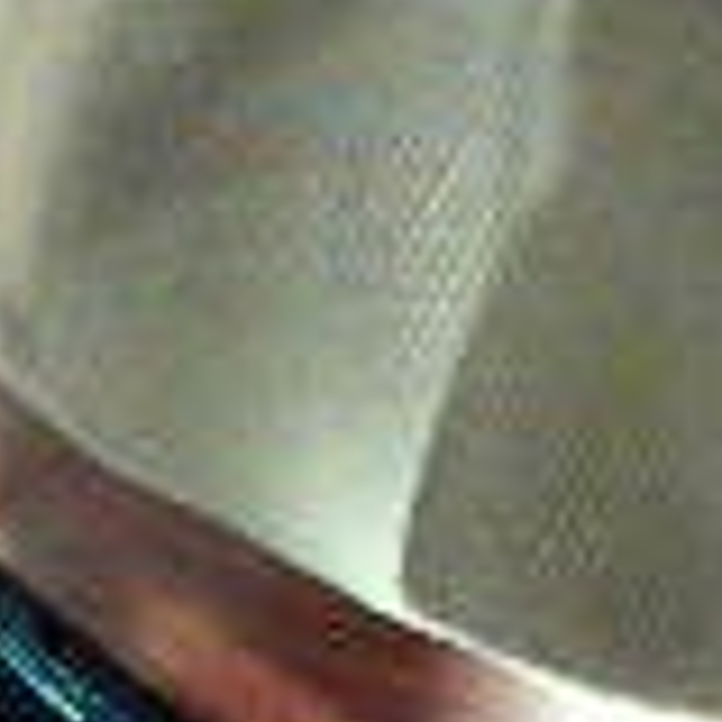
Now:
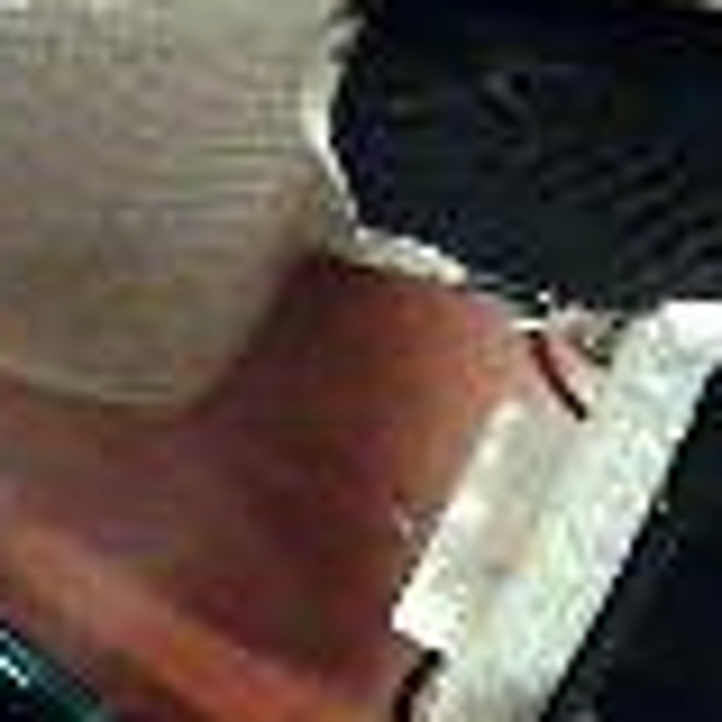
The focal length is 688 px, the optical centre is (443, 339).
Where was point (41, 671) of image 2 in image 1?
[96, 709]
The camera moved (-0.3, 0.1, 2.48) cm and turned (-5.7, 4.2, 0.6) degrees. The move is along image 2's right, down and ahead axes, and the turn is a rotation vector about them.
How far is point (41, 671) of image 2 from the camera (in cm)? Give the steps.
Match in image 1: (96, 709)
Lens distortion: too large to triangulate
Depth by eye ≈ 34.5 cm
